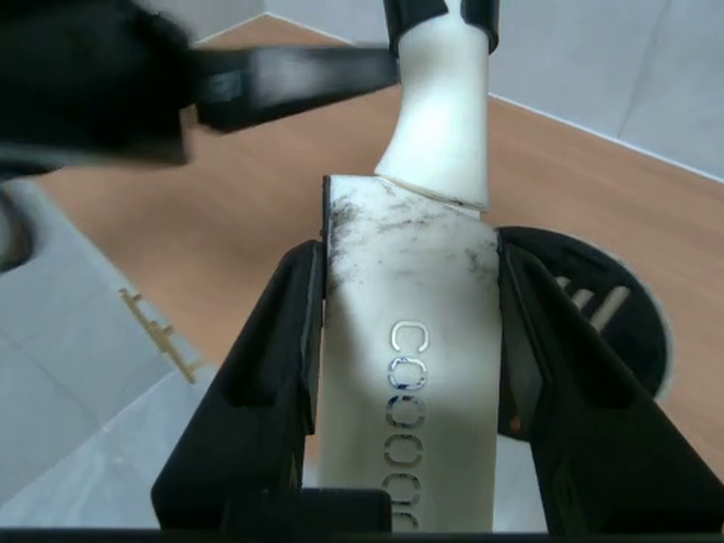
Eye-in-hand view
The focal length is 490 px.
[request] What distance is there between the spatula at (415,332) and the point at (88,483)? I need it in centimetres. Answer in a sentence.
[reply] The distance separating the spatula at (415,332) and the point at (88,483) is roughly 147.4 centimetres.
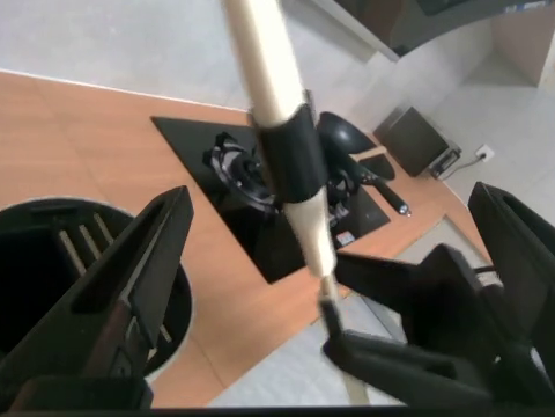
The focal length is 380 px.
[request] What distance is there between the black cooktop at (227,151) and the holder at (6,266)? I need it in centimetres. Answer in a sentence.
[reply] The distance separating the black cooktop at (227,151) and the holder at (6,266) is roughly 53.0 centimetres.
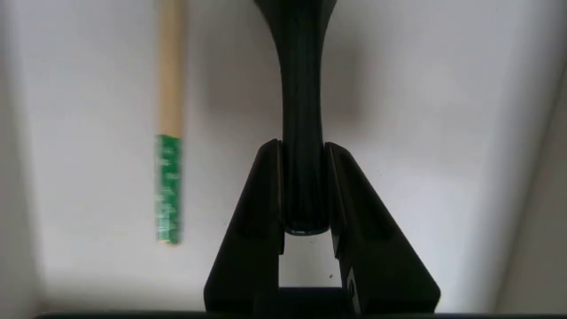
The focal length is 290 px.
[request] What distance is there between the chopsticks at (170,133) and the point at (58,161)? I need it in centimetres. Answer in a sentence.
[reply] The distance separating the chopsticks at (170,133) and the point at (58,161) is roughly 8.1 centimetres.
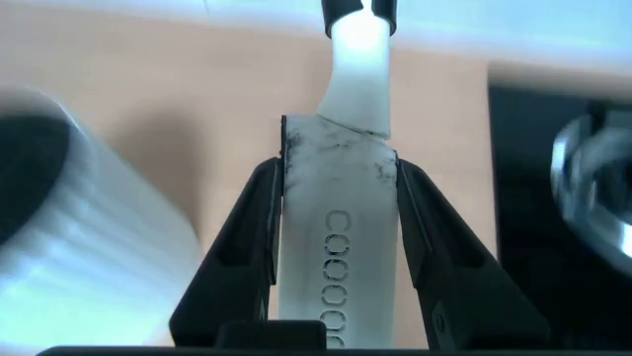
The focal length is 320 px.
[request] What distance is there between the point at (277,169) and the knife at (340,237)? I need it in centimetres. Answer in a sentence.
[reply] The distance separating the point at (277,169) and the knife at (340,237) is roughly 3.4 centimetres.
